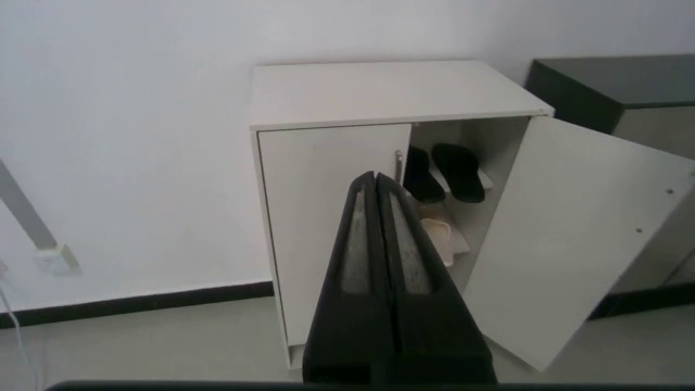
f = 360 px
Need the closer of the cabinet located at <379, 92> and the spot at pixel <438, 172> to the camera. The cabinet located at <379, 92>.
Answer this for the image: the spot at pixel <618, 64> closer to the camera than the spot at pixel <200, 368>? Yes.
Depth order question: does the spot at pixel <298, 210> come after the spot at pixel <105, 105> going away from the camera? No.
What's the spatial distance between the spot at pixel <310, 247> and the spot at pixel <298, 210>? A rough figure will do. 9 centimetres.
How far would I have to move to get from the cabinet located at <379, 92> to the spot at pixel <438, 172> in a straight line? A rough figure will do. 26 centimetres.
